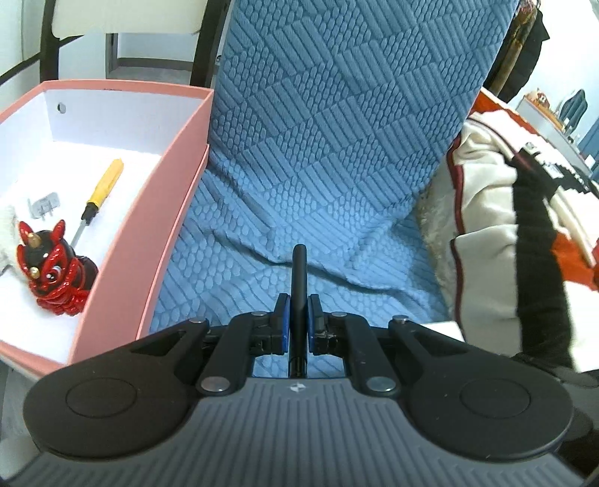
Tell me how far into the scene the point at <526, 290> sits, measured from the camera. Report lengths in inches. 9.2 inches
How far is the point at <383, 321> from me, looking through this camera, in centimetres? 30.6 centimetres
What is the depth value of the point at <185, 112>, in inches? 12.7 inches
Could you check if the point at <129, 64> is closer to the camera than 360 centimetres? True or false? True
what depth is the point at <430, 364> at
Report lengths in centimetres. 6.4 centimetres
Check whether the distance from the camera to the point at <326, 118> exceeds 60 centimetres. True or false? False
